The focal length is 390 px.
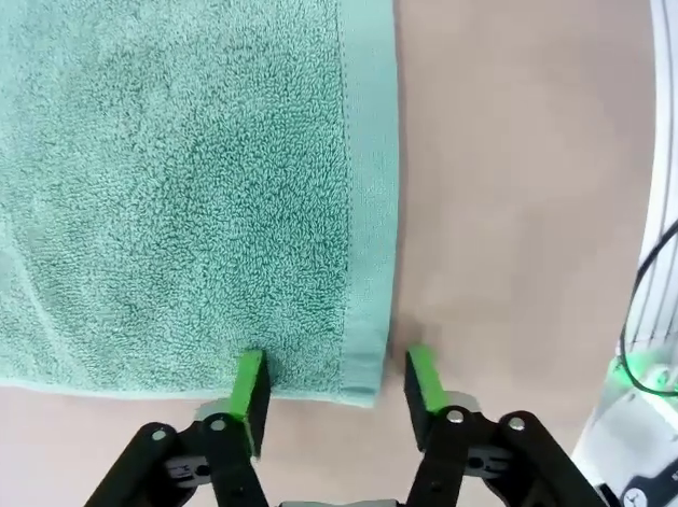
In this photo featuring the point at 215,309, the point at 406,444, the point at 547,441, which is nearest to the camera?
the point at 547,441

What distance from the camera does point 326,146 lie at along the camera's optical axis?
12.3cm

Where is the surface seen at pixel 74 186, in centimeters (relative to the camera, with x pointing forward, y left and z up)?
(12.5, 10.1, 2.6)

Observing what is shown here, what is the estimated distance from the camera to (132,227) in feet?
0.429

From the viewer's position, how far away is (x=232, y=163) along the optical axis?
125 millimetres

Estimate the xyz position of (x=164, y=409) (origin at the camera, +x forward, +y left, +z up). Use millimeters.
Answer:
(162, 82, -73)

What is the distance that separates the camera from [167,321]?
0.145 meters

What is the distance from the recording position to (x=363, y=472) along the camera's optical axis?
177 millimetres

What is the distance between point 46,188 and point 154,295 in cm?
6.4

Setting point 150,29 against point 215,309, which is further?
point 215,309

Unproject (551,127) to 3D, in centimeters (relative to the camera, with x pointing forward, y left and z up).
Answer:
(12.1, -7.6, 4.5)

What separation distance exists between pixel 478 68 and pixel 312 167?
2.56 inches

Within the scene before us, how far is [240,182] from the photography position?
0.419 ft

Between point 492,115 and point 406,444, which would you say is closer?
point 492,115

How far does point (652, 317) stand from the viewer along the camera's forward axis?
0.310m

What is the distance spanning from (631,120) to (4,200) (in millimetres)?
263

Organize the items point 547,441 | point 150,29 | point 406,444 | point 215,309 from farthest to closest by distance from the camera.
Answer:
1. point 406,444
2. point 215,309
3. point 150,29
4. point 547,441

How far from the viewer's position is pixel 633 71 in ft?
0.364

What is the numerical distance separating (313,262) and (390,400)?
0.236ft

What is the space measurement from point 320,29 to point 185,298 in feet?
0.353

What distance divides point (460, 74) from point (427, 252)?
63mm

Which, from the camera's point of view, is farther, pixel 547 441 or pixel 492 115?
pixel 492 115

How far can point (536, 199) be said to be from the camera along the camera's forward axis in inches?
5.11
